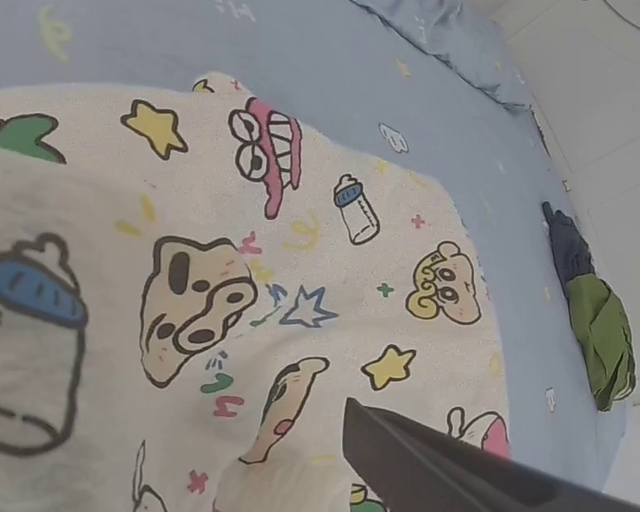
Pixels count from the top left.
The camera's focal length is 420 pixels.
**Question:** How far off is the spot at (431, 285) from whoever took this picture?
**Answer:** Close to 214 mm.

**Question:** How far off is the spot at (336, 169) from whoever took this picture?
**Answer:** Close to 193 mm.

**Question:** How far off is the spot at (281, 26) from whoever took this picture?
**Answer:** Close to 403 mm.

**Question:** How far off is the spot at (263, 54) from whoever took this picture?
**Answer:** Close to 356 mm.

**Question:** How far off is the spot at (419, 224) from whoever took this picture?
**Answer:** Close to 224 mm.

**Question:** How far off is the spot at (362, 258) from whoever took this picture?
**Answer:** Close to 204 mm.

